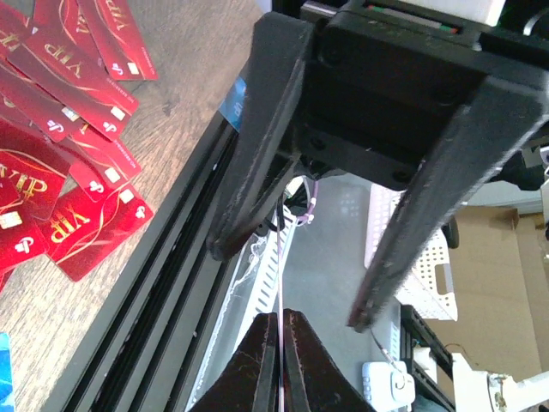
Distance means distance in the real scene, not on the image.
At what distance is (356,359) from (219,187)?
13.28 inches

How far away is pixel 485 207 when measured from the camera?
3126 mm

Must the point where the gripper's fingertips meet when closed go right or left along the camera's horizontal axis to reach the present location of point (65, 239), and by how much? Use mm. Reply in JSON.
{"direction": "left", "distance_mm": 149}

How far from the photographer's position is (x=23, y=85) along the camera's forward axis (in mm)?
233

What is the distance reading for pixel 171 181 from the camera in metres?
0.318

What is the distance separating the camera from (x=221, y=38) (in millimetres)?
435

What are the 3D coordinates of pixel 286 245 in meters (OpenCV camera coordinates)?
(0.010, 0.046, 0.430)

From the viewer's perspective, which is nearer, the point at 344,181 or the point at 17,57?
the point at 17,57

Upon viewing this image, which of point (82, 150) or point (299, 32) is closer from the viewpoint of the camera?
point (299, 32)

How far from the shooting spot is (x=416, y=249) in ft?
0.297

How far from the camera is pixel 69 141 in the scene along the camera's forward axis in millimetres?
251

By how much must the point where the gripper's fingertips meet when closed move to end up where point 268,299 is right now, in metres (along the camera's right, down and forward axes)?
(-0.012, 0.068, 0.287)

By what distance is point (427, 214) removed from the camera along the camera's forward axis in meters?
0.090

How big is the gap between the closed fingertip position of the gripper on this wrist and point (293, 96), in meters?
0.070

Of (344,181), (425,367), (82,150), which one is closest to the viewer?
(82,150)

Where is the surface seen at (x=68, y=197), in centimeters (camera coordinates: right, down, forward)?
(-15.1, -0.8, 24.0)

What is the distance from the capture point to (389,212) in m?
0.654

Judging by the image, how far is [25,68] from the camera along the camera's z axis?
236 millimetres

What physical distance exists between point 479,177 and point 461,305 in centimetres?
295.2

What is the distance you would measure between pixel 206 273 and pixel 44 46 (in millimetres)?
225

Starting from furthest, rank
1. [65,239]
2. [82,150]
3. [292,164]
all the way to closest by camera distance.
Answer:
[82,150] > [65,239] > [292,164]

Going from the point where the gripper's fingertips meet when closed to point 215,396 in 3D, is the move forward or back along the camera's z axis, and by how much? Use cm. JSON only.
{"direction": "back", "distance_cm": 4.1}

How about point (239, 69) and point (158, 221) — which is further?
point (239, 69)

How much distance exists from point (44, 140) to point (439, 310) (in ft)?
2.378

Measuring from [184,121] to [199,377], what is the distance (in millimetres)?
246

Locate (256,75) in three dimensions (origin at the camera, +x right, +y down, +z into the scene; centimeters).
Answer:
(-0.7, -4.2, 10.5)

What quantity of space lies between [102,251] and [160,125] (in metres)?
0.136
